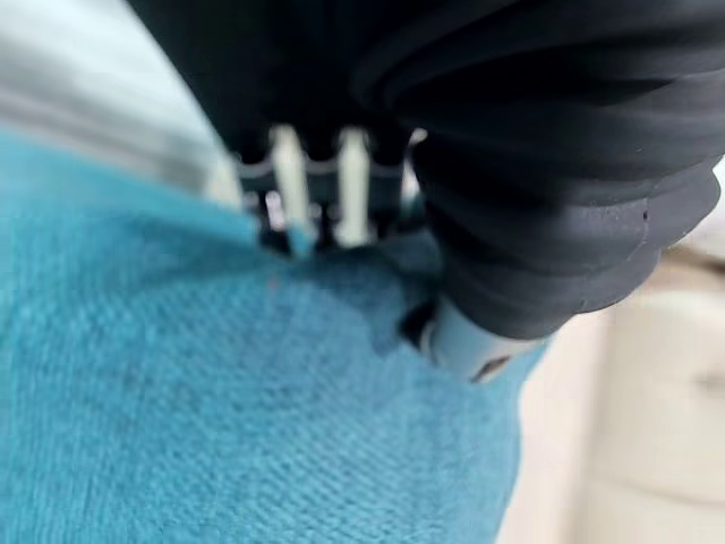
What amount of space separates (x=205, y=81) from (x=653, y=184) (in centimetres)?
9.5

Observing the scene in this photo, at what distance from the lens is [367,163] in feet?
0.380

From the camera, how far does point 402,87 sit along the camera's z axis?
0.207 ft

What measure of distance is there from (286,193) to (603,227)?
9.8 centimetres

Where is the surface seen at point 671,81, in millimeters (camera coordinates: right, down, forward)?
(40, -28, 47)

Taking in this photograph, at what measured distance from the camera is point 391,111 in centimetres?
7.2

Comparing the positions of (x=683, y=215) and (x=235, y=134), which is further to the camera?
(x=235, y=134)

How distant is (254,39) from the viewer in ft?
0.244

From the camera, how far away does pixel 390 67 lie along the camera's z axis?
0.060 meters

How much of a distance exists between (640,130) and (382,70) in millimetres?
40

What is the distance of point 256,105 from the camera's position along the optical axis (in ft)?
0.301

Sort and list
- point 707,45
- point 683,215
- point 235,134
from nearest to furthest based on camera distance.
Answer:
point 707,45 < point 683,215 < point 235,134

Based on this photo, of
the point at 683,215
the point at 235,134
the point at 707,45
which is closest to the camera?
the point at 707,45

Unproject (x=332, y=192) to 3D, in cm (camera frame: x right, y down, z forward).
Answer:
(-1.2, -3.2, 11.4)

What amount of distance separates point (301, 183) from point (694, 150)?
0.104 m

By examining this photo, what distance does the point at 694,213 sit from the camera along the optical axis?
70 mm

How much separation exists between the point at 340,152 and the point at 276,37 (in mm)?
40

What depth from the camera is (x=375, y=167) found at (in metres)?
0.112

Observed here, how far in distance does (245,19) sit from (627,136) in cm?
7.1

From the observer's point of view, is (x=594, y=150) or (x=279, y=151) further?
(x=279, y=151)

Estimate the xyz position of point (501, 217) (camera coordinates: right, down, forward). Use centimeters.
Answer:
(2.4, -1.4, 6.4)

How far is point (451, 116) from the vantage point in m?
0.061
